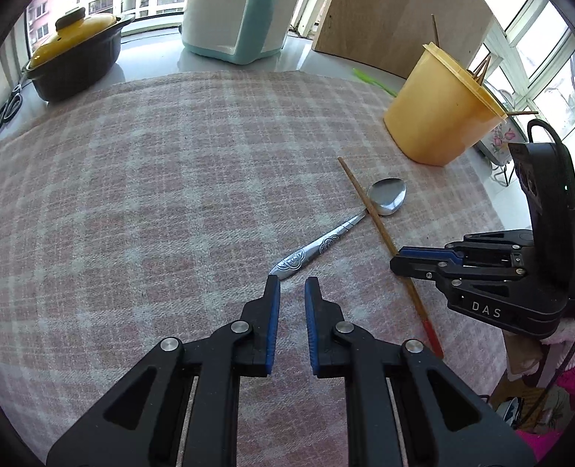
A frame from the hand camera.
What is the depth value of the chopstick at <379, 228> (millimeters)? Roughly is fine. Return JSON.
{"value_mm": 194}

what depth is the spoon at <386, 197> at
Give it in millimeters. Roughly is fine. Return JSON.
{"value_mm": 201}

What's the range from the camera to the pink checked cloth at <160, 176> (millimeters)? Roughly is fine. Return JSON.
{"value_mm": 156}

